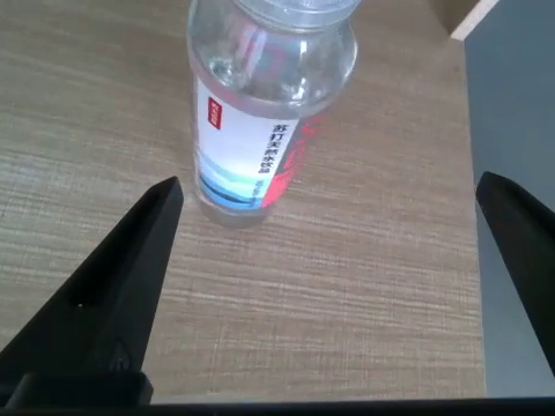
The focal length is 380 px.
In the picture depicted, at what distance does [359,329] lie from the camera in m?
0.258

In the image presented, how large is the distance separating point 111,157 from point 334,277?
0.573 ft

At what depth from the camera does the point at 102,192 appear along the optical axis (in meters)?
0.254

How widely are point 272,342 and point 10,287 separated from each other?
0.522ft

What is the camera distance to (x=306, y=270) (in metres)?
0.264

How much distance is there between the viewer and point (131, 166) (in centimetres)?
26.4

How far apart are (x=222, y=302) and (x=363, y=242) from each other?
110mm

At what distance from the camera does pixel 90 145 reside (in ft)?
0.872

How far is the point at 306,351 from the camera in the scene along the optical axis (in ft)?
0.814

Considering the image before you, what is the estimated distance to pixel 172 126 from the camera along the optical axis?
0.280 meters

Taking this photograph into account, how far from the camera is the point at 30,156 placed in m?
0.257

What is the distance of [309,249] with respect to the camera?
10.56 inches

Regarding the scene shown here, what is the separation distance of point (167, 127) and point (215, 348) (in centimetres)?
15.7

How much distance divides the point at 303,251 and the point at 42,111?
8.07 inches

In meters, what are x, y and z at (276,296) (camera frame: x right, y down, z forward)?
(0.000, 0.059, 0.254)

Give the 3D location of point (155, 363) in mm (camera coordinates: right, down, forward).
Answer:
(-72, 93, 229)

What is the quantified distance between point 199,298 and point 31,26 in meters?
0.234

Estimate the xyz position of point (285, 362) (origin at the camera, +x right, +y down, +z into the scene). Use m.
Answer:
(0.005, 0.100, 0.244)
